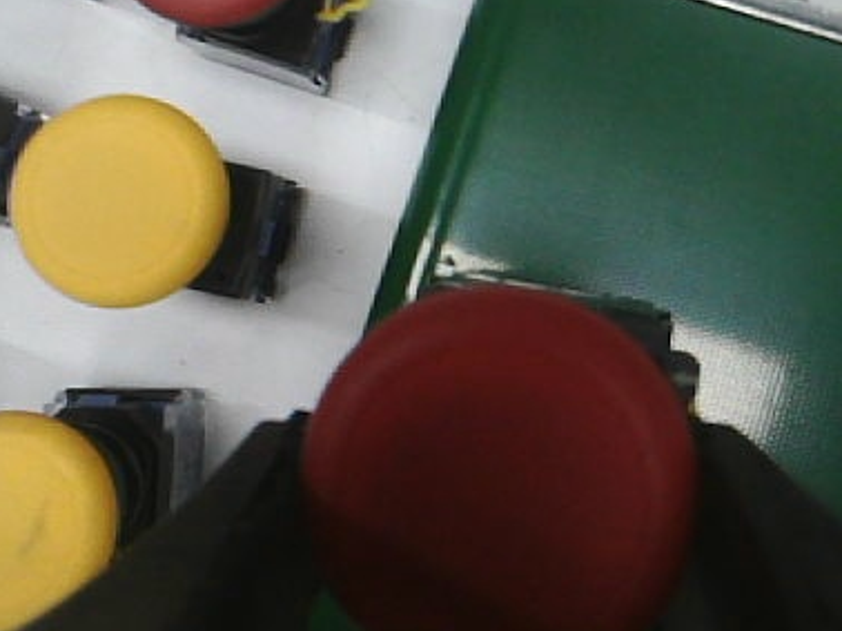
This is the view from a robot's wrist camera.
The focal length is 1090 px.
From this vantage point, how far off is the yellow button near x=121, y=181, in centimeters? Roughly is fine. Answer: 20cm.
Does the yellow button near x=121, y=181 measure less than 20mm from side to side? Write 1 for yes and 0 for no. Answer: 0
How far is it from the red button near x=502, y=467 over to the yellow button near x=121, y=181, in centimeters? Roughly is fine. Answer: 12cm.
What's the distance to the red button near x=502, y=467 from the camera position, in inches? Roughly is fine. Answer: 4in.
